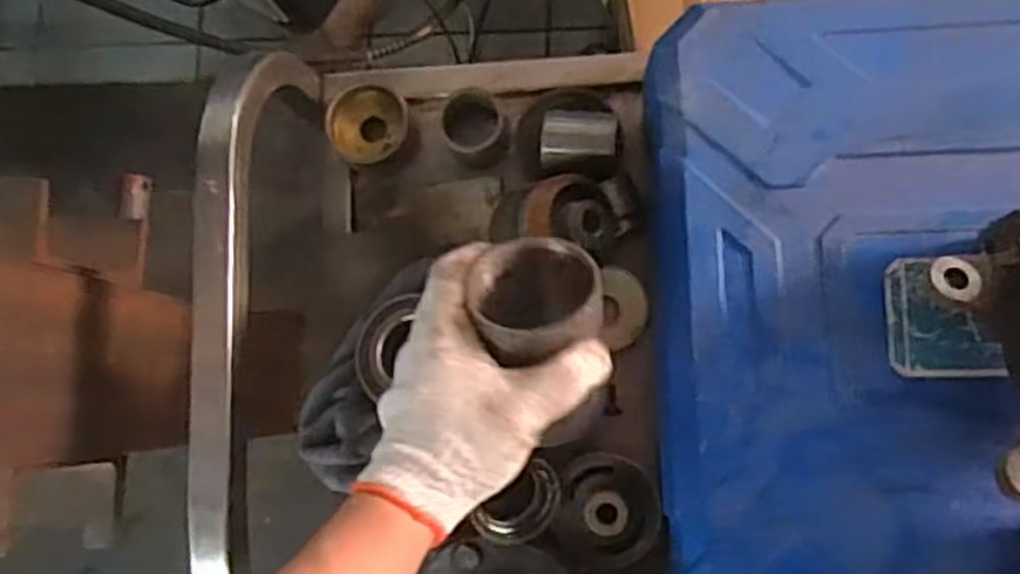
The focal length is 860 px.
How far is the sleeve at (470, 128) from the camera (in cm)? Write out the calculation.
Edge pixels: (475, 88), (475, 168)
Real size ≈ 6.0 cm
Apparent size = 168 - 88 = 80 px
Depth = focal length * real size / apparent size = 860 * 6.0 / 80 = 64.5 cm
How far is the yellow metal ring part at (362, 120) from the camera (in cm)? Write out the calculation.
Edge pixels: (325, 125), (409, 125)
Real size ≈ 6.4 cm
Apparent size = 409 - 325 = 84 px
Depth = focal length * real size / apparent size = 860 * 6.4 / 84 = 65.5 cm
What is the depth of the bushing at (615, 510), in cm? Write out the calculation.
Edge pixels: (607, 452), (607, 570)
Real size ≈ 7.7 cm
Apparent size = 570 - 452 = 118 px
Depth = focal length * real size / apparent size = 860 * 7.7 / 118 = 56.1 cm
